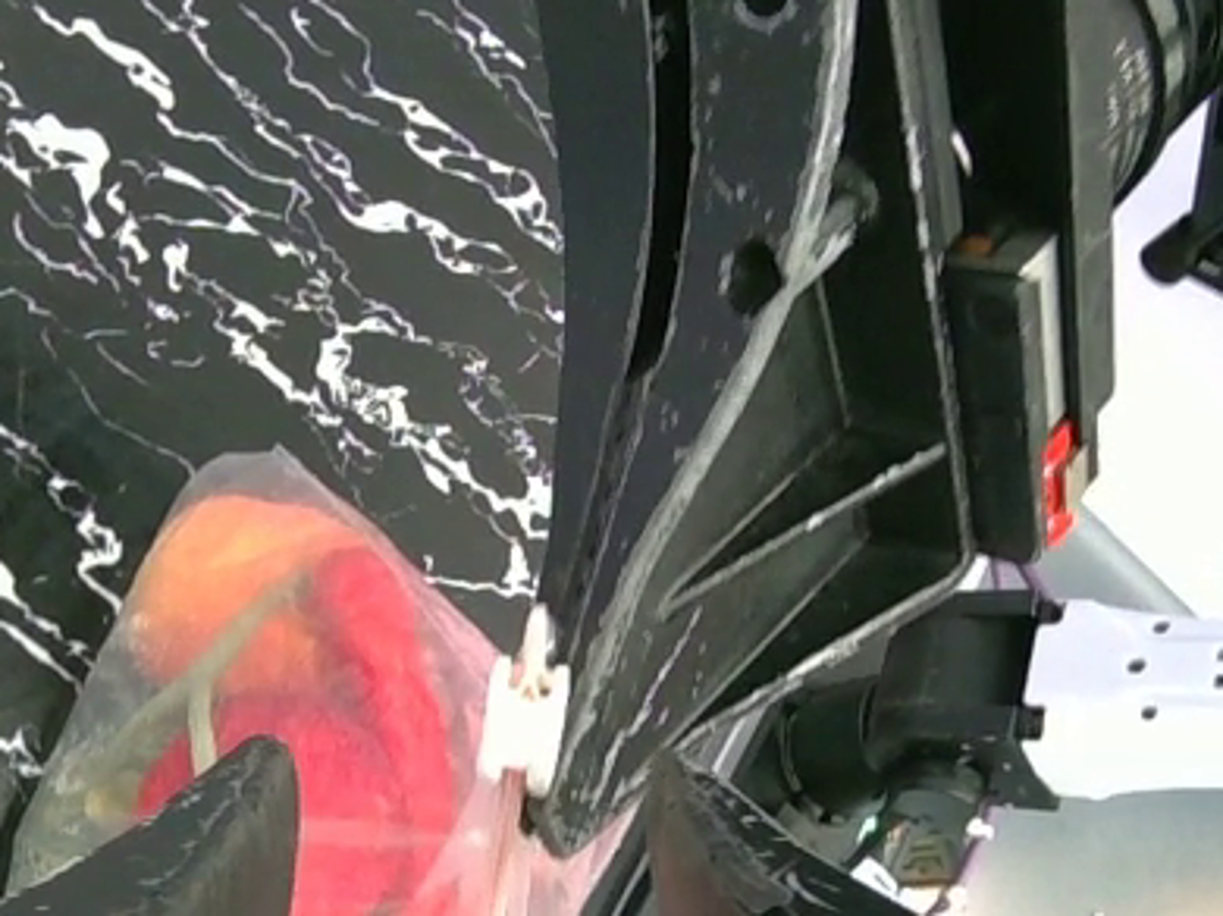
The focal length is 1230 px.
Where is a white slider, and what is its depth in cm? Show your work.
Position in the image: (528, 688)
Edge pixels: (516, 773), (542, 606)
Apparent size = √((542 - 516)² + (773 - 606)²) = 169 px
True size ≈ 2.4 cm
Distance = focal length · true size / apparent size = 1230 · 2.4 / 169 = 17.5 cm
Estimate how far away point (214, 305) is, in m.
0.523
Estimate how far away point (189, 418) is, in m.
0.506
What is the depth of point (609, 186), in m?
0.166
